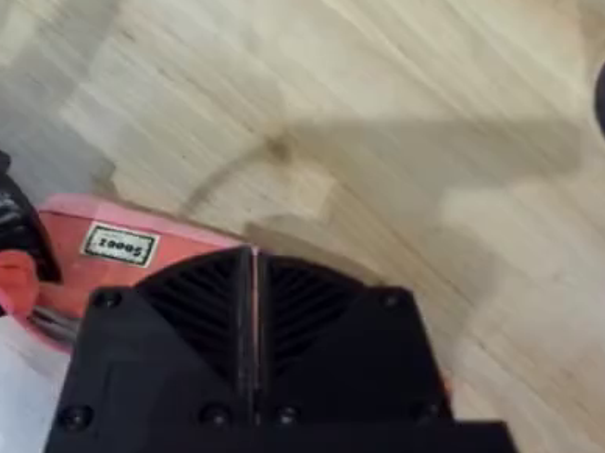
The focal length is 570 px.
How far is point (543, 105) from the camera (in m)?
0.307
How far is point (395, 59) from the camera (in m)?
0.312
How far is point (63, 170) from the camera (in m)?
0.334
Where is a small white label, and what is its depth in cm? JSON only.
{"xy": [119, 245], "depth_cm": 28.7}
